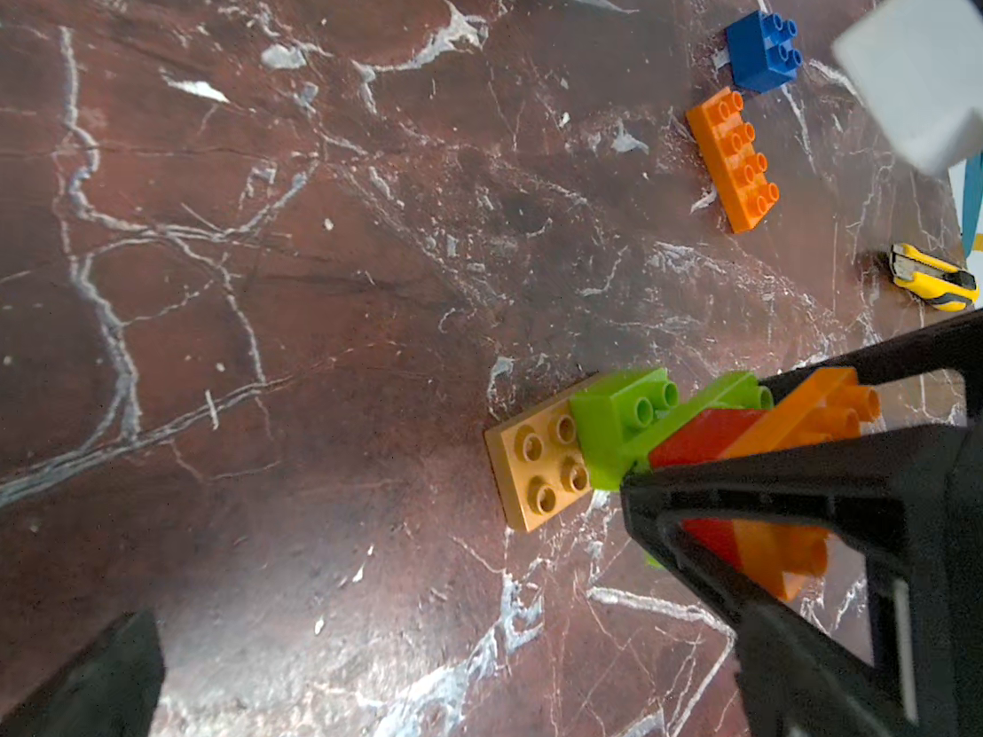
the small blue brick at column 765, row 63 side relative to gripper (left/right) ... right
distance camera to the small blue brick at column 765, row 63 ... 32 cm
up-down alignment to the small blue brick at column 765, row 63, tool frame ... up by 5 cm
